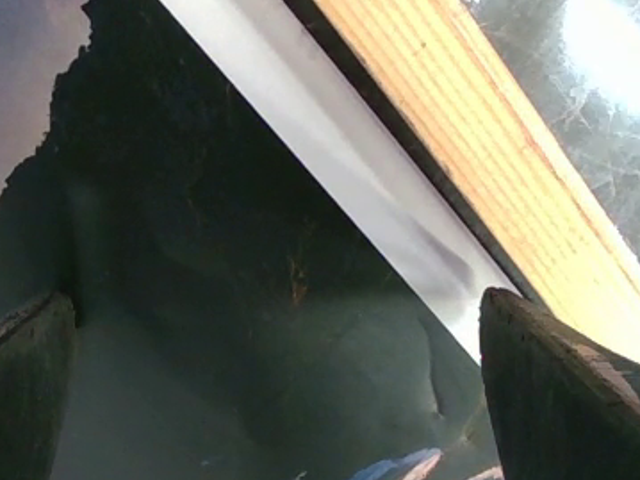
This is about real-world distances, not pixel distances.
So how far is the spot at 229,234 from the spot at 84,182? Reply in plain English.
Just about 2.9 cm.

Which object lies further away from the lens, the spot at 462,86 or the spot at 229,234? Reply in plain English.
The spot at 229,234 is deeper.

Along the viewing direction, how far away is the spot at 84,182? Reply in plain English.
14.3 cm from the camera.

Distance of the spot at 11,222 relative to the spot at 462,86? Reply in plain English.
That's roughly 8.7 cm.

